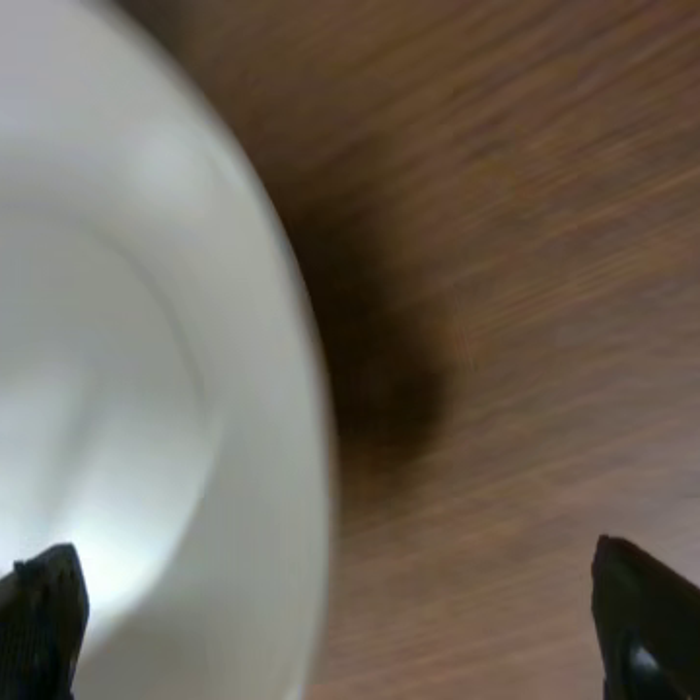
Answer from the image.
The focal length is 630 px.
**Question:** What is the lateral distance, with direction, from the gripper tips to the white bowl located at x=14, y=378 (millimeters)?
**Answer:** 83 mm left

**Question:** Forward gap along the approach axis between gripper tips and the white bowl located at x=14, y=378 (millimeters)?
**Answer:** 77 mm

